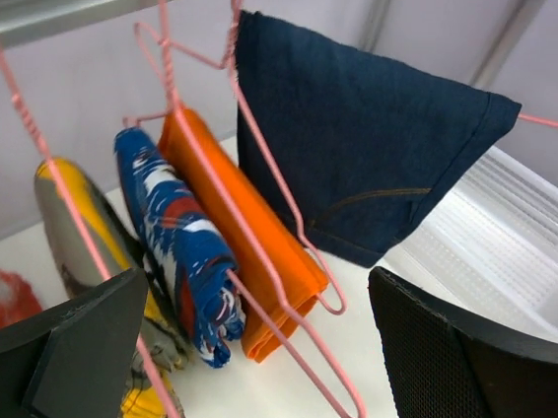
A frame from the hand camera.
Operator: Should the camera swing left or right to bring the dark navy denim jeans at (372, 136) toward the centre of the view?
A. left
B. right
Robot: B
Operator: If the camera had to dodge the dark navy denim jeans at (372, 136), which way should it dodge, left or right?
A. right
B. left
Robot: B
